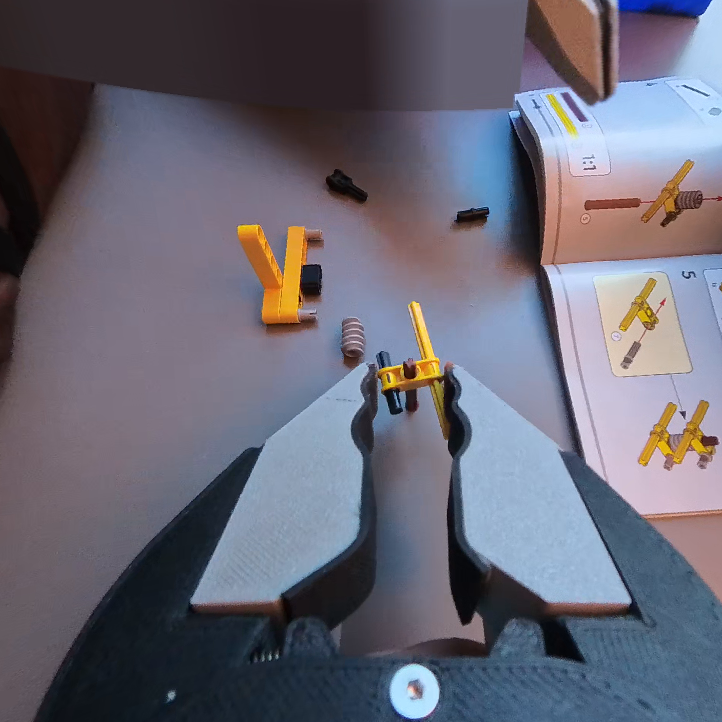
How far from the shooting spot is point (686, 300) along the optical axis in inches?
6.98

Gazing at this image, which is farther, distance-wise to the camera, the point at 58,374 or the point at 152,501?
the point at 58,374

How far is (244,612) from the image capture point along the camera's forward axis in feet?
0.202

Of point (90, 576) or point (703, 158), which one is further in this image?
point (703, 158)

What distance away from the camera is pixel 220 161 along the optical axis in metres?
0.260

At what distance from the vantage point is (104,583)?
0.517ft

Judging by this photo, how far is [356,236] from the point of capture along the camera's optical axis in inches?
8.78

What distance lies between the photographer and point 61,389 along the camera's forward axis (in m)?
0.201

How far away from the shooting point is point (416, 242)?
0.711 ft

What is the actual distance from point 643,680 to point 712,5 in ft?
1.388

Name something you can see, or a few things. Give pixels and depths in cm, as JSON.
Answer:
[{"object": "ribbed worm gear", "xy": [352, 336], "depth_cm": 18.5}, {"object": "grey table", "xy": [143, 448], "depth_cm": 18.2}, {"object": "small yellow assembly", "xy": [409, 372], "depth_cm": 14.2}, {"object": "orange bracket", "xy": [281, 273], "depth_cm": 20.3}, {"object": "open instruction booklet", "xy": [666, 341], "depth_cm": 17.0}]

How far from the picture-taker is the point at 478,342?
185mm

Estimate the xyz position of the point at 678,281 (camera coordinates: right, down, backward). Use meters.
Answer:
(0.151, -0.037, -0.182)

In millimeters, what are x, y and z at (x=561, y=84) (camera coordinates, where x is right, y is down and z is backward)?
(126, -167, -262)

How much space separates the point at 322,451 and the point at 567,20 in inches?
6.75

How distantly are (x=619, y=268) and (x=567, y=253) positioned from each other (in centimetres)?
2.6

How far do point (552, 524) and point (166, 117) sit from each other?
12.25 inches
